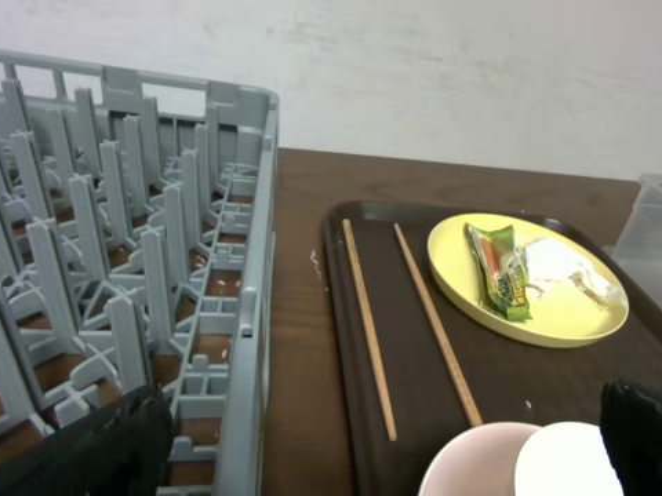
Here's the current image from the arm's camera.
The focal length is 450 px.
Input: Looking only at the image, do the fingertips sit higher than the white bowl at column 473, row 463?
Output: Yes.
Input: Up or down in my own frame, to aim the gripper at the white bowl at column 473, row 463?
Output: In the gripper frame, the vertical direction toward the white bowl at column 473, row 463 is down.
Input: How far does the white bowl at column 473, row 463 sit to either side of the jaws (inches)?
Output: Roughly 1.8 inches to the right.
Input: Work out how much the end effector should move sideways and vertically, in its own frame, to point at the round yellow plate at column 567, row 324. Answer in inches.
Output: Go 6.2 inches to the right and 5.9 inches down.
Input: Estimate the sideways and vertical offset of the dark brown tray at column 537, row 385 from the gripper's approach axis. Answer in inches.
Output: The sideways and vertical offset from the gripper's axis to the dark brown tray at column 537, row 385 is 4.4 inches to the right and 6.1 inches down.
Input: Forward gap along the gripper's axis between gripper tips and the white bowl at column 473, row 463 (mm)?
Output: Still 78 millimeters.
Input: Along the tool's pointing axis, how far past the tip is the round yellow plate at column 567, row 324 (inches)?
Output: Around 9.4 inches forward.
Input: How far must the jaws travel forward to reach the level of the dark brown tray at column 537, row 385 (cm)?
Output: Something like 17.2 centimeters.
